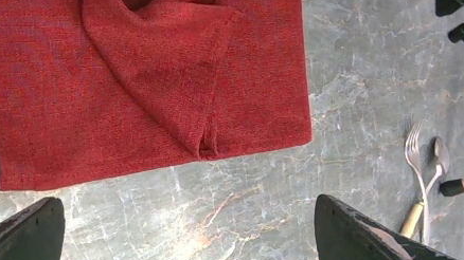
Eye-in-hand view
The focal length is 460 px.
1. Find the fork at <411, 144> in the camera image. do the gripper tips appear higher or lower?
lower
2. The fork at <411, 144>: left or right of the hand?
right
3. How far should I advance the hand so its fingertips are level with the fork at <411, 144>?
248 millimetres
